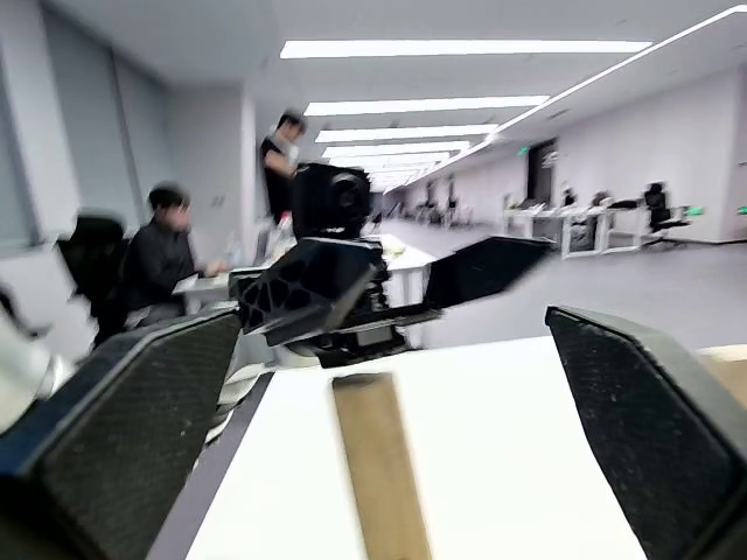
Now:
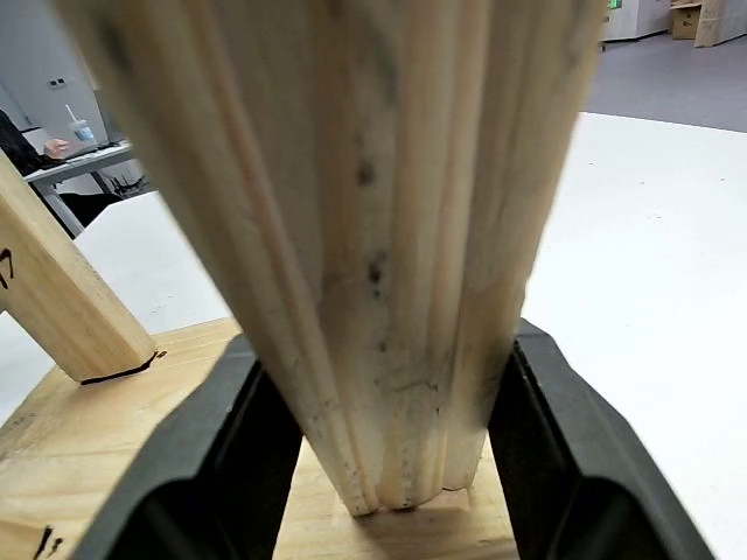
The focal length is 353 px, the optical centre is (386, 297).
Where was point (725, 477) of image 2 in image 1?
out of view
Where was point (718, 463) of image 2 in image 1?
out of view
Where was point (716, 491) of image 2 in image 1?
out of view
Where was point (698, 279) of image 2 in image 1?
out of view
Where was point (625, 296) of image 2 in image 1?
out of view
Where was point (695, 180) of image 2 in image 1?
out of view
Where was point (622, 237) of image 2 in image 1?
out of view
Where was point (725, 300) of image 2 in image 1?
out of view
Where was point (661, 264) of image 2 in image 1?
out of view
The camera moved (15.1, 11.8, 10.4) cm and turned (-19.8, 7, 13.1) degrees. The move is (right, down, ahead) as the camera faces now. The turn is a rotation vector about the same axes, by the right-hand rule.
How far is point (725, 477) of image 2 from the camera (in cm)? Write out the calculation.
Match in image 1: out of view, so can't triangulate
Depth ~ 11.3 cm
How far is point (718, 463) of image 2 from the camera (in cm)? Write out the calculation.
Match in image 1: out of view, so can't triangulate
Depth ~ 11.7 cm
